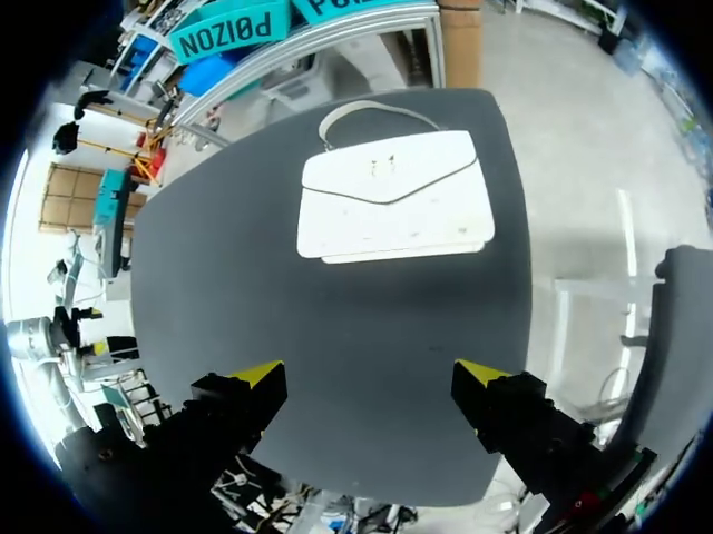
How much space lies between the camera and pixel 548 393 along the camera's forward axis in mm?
755

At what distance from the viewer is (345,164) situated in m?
0.232

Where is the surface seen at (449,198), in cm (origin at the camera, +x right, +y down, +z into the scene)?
(7.5, -7.2, 20.1)

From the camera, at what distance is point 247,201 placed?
13.81 inches

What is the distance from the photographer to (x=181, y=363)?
431mm

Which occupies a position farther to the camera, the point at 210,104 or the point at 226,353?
the point at 210,104

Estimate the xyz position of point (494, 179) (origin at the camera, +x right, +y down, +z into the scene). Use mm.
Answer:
(153, -118, 241)

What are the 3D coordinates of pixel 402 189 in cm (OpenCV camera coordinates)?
(3.2, -8.3, 21.3)

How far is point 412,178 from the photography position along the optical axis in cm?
21.1

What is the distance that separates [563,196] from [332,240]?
1096 millimetres

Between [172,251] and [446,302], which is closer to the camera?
[446,302]

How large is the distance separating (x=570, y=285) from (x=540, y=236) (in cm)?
25.1

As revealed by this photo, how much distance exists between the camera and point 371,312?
11.21 inches

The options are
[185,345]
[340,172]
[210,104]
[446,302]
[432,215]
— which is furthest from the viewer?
[210,104]

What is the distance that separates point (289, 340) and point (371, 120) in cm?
34.3

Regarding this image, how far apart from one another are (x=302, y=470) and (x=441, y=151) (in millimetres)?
537

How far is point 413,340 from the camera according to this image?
10.57 inches

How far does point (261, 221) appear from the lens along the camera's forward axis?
33.9 centimetres

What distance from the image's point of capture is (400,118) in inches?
10.85

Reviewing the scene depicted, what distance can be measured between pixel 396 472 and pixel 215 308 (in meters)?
0.421

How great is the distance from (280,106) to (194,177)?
1.085 m

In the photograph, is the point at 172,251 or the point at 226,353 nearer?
the point at 226,353

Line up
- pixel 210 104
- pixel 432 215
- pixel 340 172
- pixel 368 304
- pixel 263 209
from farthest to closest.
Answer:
pixel 210 104 → pixel 263 209 → pixel 368 304 → pixel 340 172 → pixel 432 215
